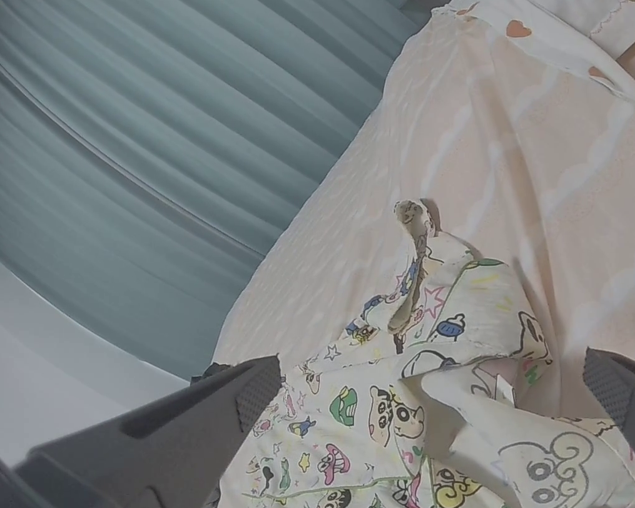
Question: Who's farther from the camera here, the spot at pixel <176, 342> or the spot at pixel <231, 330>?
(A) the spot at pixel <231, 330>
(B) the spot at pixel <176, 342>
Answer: B

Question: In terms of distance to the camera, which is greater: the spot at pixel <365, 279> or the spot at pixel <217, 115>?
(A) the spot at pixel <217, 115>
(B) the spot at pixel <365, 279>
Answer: A

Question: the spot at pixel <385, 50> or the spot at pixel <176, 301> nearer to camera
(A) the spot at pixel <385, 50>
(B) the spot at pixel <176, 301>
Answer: A

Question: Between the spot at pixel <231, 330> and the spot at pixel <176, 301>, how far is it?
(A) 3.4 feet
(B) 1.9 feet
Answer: A

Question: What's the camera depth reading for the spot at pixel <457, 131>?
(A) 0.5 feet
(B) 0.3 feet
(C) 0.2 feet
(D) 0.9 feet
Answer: D

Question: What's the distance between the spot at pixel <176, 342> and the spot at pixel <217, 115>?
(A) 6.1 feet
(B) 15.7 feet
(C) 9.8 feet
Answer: A

